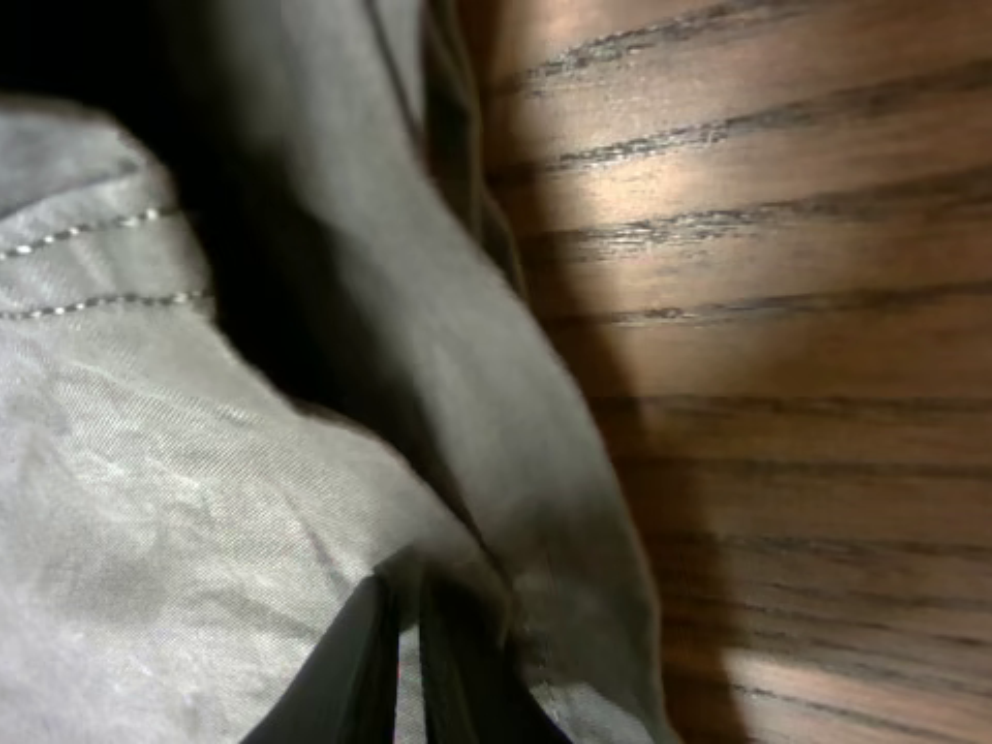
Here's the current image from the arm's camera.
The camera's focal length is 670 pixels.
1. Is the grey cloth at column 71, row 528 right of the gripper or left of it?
left
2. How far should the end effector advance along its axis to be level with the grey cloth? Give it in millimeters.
39
